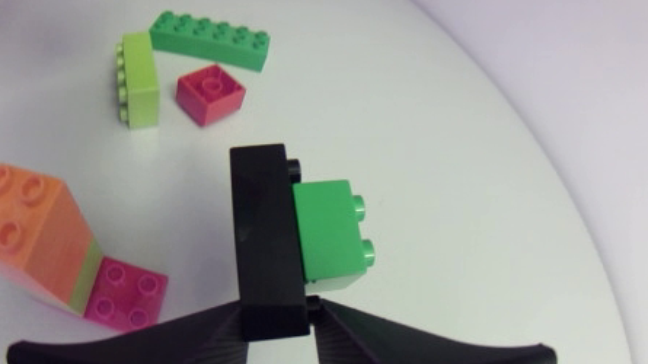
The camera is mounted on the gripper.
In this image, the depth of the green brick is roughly 11.6 centimeters.
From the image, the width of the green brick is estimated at 2.2 centimeters.
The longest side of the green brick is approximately 3.6 centimeters.
